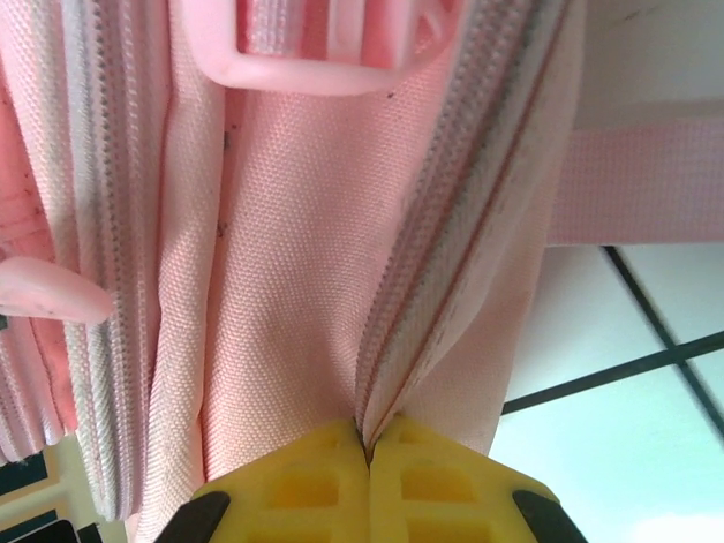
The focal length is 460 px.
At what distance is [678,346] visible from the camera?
119mm

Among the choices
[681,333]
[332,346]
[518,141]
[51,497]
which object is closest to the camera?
[518,141]

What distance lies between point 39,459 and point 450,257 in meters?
0.771

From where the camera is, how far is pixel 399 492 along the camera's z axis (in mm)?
63

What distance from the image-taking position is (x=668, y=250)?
0.118 m

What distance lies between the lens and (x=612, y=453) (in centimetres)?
13.7

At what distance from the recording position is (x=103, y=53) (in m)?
0.080

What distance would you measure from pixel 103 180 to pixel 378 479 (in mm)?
74

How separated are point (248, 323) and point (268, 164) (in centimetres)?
3.2

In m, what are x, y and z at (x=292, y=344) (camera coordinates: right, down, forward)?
(-0.014, 0.015, 0.093)

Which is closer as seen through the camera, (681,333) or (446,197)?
(446,197)

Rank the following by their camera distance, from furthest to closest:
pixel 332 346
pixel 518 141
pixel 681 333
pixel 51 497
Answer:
pixel 51 497 → pixel 681 333 → pixel 332 346 → pixel 518 141

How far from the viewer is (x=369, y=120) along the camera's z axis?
0.086m

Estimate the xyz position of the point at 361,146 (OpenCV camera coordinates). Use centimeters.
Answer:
(0.0, -2.4, 8.7)

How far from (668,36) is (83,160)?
134 millimetres

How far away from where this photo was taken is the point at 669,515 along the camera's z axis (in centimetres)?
12.8

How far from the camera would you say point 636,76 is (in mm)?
114

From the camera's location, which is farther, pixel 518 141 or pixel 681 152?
pixel 681 152

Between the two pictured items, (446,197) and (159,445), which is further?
(159,445)

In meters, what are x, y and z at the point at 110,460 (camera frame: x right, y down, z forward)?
(-0.060, 0.045, 0.107)

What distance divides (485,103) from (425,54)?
1.8 centimetres

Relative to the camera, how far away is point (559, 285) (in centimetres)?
14.1
